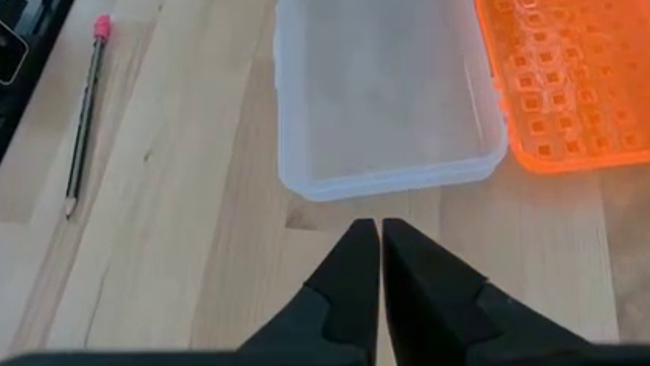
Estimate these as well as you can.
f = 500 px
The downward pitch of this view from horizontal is 63°.
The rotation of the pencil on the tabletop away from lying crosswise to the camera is 89°.
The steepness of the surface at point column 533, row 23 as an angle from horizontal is 1°.
